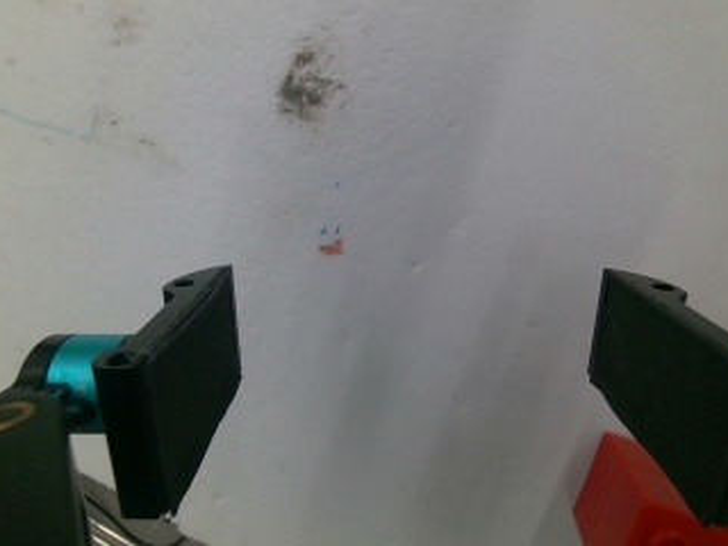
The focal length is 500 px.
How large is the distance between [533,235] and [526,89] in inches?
1.71

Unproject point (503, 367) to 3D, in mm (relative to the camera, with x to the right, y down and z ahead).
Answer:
(45, 30, 159)

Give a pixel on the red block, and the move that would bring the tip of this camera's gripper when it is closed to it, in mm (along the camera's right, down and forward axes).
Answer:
(640, 513), offset (59, 52, 8)

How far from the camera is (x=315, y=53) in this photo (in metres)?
0.158

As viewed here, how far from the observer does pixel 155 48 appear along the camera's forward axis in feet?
0.558

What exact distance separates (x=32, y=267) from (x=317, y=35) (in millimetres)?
142

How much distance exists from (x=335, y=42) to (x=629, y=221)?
0.346 ft

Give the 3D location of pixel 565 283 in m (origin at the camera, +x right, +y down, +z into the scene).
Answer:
(0.062, 0.003, 0.151)

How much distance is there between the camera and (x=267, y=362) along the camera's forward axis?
17.7cm

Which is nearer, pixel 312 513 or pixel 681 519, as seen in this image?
pixel 681 519

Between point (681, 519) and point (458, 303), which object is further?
point (458, 303)

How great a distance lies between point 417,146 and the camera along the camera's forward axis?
15.5cm

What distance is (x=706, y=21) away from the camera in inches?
5.26

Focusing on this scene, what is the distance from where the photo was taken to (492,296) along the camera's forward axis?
0.157m

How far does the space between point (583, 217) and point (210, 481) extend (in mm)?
164

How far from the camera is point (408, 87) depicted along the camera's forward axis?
15.3 cm

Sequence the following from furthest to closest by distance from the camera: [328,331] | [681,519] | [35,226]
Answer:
[35,226]
[328,331]
[681,519]

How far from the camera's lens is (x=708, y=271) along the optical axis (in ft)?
0.467
